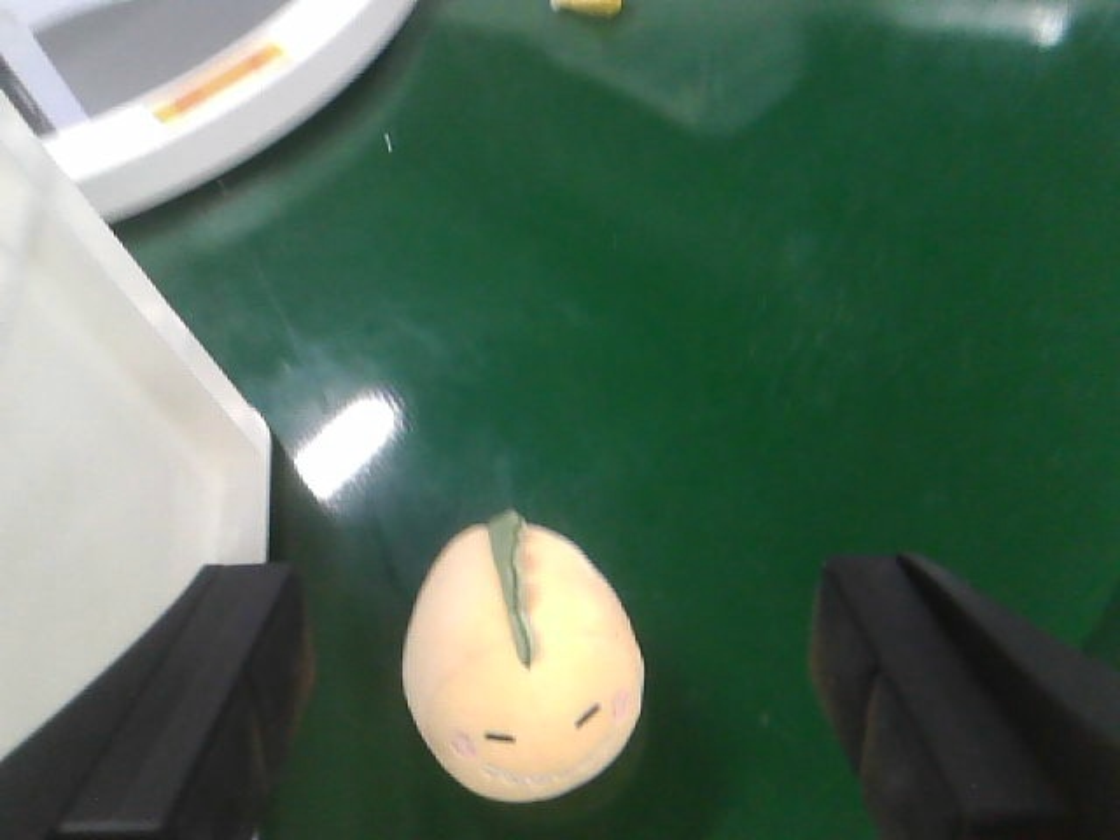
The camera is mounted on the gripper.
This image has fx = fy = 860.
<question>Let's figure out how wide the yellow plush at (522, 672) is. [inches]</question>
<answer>2.9 in</answer>
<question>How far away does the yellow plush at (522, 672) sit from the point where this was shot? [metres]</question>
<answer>0.256 m</answer>
